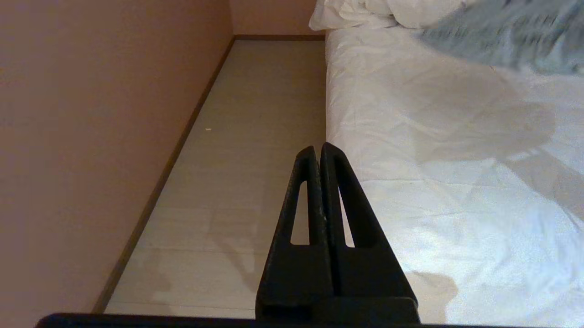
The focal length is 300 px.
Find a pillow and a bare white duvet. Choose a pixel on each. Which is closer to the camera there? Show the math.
Pillow: pixel (339, 14), depth ~ 109.5 cm
Bare white duvet: pixel (457, 132), depth ~ 66.6 cm
Compare the depths: 66.6 < 109.5
Answer: bare white duvet
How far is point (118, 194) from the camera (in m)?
1.025
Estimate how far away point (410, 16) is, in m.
1.056
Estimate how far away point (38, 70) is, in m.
0.705
